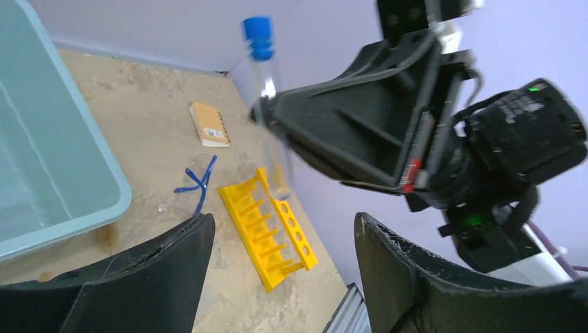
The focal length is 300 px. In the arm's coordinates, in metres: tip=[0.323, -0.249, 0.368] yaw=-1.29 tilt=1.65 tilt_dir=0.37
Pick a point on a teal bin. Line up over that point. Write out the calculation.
Teal bin: pixel (64, 185)
Going straight down, the gripper lands: below the picture
Offset right in the picture ≈ -0.092 m
Offset up in the picture ≈ 0.158 m
Picture right, in the arm's axes = (cos(yaw), sin(yaw)) = (cos(-1.29), sin(-1.29)) = (0.277, -0.961)
Picture up, in the arm's axes = (-sin(yaw), cos(yaw)) = (0.961, 0.277)
Move = offset right × picture right + offset up × picture up = -0.092 × (0.277, -0.961) + 0.158 × (0.961, 0.277) = (0.126, 0.132) m
Target = tip + move = (0.323, -0.249) + (0.126, 0.132) = (0.449, -0.117) m
Distance to move = √(0.126² + 0.132²) = 0.182 m
Already lined up (within 0.02 m)? 0.182 ≥ 0.02, so no
